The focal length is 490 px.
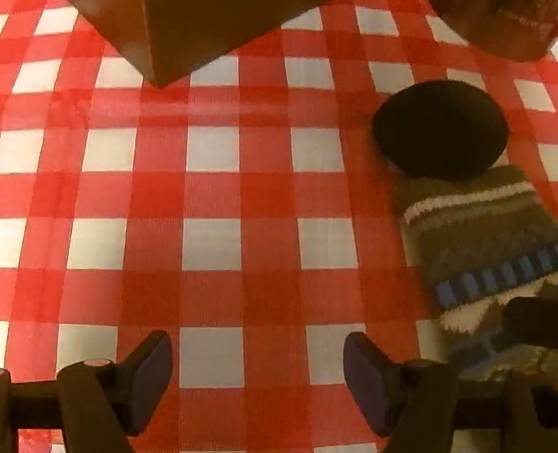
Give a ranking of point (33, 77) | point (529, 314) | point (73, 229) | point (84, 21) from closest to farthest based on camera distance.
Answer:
point (529, 314), point (73, 229), point (33, 77), point (84, 21)

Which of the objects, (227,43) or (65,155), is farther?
(227,43)

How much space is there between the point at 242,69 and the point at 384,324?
0.542 ft

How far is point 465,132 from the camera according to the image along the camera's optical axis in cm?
25.5

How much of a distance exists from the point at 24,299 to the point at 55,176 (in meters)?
0.068

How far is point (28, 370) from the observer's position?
18.7 centimetres

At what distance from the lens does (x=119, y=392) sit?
0.098 meters

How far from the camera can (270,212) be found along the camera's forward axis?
238mm

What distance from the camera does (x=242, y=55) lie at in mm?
281

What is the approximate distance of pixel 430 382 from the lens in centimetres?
9.2

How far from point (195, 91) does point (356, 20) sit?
12.6 centimetres

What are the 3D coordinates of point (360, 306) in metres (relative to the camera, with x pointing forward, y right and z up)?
(0.221, 0.038, -0.037)

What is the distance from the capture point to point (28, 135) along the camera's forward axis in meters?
0.241

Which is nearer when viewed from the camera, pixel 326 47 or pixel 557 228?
pixel 557 228

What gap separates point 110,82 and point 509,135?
24.5 cm

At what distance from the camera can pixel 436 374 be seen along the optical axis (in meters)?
0.096

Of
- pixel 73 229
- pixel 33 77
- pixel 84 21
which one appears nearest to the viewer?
pixel 73 229

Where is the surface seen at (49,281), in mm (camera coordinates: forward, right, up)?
(208, -107, -26)

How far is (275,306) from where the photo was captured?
217 millimetres

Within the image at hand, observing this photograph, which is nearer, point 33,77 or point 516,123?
point 33,77

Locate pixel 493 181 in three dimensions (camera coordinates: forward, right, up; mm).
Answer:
(241, 115, 24)

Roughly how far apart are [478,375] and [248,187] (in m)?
0.142

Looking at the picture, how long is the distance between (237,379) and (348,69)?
0.192 m
